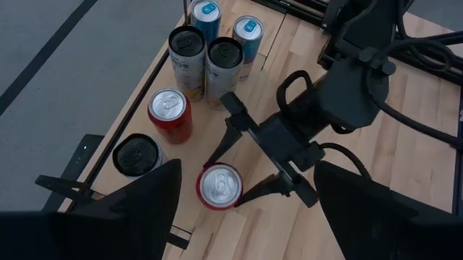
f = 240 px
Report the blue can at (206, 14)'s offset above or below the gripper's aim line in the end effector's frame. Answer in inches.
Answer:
up by 4.3
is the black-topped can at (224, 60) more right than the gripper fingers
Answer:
no
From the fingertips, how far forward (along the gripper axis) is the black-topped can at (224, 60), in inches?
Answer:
10.4
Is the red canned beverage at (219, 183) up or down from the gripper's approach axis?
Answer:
down
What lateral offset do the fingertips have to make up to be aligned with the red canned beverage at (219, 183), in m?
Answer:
left by 0.028
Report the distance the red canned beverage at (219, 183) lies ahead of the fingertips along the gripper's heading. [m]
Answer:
0.169
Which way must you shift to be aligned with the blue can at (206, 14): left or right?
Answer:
left
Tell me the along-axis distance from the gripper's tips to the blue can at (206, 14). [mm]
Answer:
339
